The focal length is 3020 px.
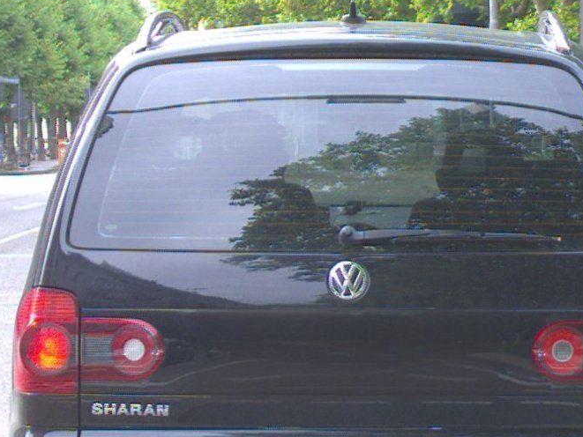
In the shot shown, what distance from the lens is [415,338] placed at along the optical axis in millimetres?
6759

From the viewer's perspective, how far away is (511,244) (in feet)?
24.7

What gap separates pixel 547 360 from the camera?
6854 mm

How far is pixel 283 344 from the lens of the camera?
22.7 ft

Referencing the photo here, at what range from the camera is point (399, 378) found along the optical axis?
272 inches

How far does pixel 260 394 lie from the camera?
685 cm

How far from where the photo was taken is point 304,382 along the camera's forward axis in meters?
6.87

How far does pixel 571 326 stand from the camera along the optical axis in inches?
269
